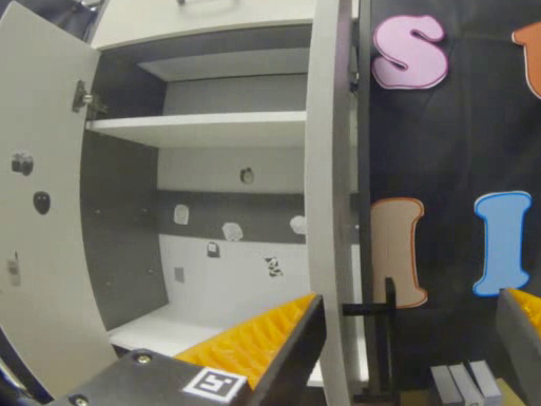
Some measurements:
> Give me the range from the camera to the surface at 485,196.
661 millimeters
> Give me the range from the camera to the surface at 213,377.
90 millimeters
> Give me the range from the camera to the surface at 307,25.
439 millimeters
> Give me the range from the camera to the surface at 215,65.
644 millimeters
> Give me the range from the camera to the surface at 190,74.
710 millimeters
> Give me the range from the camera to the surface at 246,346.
119 millimeters
